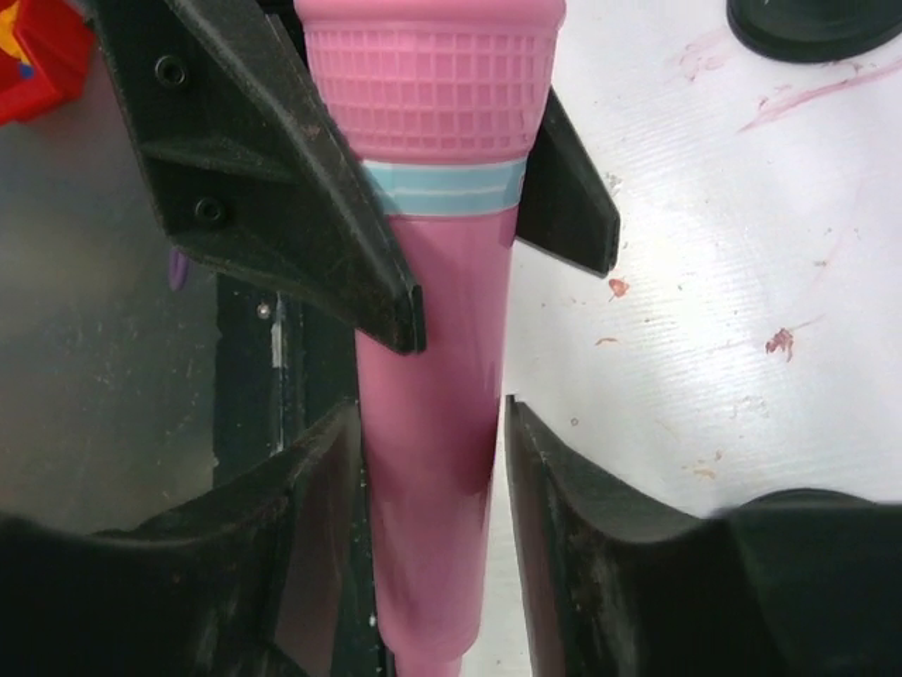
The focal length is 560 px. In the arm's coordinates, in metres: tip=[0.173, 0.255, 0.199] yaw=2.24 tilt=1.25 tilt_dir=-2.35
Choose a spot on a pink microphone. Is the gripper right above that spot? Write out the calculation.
Pink microphone: at (433, 85)
Going straight down, the gripper lands at: (432, 414)
Error right in the image ≈ 0.033 m
Error up in the image ≈ 0.029 m
Image right, in the arm's axes = (cos(yaw), sin(yaw)) = (cos(2.24), sin(2.24)) = (-0.620, 0.784)
Image up, in the arm's axes = (-sin(yaw), cos(yaw)) = (-0.784, -0.620)
Move = error right × image right + error up × image up = 0.033 × (-0.620, 0.784) + 0.029 × (-0.784, -0.620) = (-0.043, 0.008) m
Target = tip + move = (0.173, 0.255) + (-0.043, 0.008) = (0.130, 0.263) m
Length of the move = √((-0.043)² + 0.008²) = 0.044 m
Lined up (within 0.02 m)? 0.044 ≥ 0.02, so no
